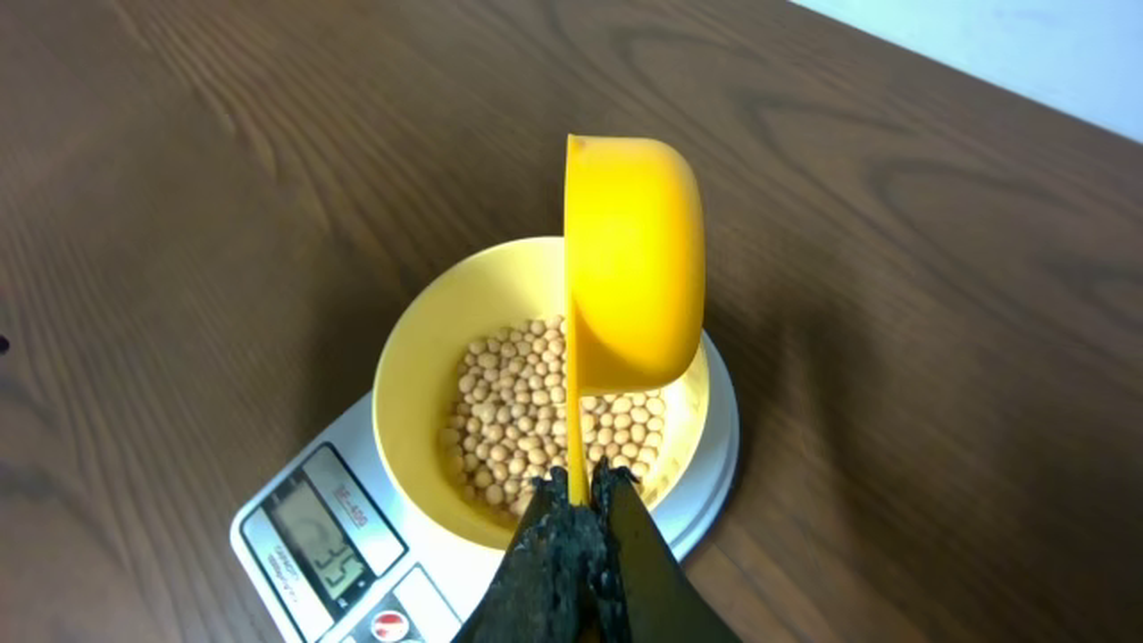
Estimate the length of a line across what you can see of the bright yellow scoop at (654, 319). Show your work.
Physical size ≈ 2.5 cm
Edge pixels: (569, 320), (701, 319)
Size in the image = √((701 − 569)² + (320 − 319)²) = 132 px
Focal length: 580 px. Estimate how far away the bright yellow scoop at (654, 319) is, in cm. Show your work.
Distance from the camera = focal length × physical size / size in the image = 580 × 2.5 / 132 = 11.0 cm
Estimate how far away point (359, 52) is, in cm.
44.5
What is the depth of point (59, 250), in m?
0.380
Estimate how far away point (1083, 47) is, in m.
0.310
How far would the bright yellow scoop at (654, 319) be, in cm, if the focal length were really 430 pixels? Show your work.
Distance from the camera = focal length × physical size / size in the image = 430 × 2.5 / 132 = 8.1 cm
